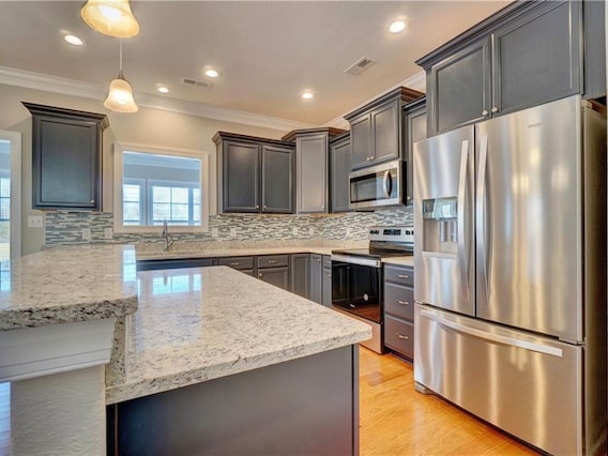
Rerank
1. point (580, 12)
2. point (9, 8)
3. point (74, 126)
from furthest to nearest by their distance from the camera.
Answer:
point (74, 126), point (9, 8), point (580, 12)

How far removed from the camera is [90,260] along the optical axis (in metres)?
1.02

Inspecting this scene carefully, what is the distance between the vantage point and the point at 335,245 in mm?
4457

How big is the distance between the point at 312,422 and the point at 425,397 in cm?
170

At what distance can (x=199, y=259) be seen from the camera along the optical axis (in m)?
3.30

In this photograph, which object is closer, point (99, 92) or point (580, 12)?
point (580, 12)

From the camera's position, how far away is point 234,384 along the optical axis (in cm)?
64

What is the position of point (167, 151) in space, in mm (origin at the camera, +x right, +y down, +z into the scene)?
(-1706, -955, 3706)

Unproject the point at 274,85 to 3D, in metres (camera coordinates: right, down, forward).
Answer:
(-0.33, -1.61, 3.36)

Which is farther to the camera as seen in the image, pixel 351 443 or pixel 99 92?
pixel 99 92

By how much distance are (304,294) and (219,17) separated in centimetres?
301

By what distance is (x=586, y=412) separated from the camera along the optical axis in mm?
1387

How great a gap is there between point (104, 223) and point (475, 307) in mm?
3719

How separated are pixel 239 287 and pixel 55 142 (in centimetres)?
296

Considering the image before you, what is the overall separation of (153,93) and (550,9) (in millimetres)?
3688

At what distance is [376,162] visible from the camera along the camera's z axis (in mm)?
3153

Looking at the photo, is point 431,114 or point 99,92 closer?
point 431,114

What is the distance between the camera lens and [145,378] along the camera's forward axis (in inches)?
20.5

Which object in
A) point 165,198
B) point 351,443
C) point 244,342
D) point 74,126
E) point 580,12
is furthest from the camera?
point 165,198

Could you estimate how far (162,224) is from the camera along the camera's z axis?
375 centimetres

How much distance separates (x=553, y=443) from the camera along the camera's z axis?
1.45 meters

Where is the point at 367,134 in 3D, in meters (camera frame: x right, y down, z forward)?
(0.69, -1.02, 3.26)

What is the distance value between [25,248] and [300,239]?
3.23 meters
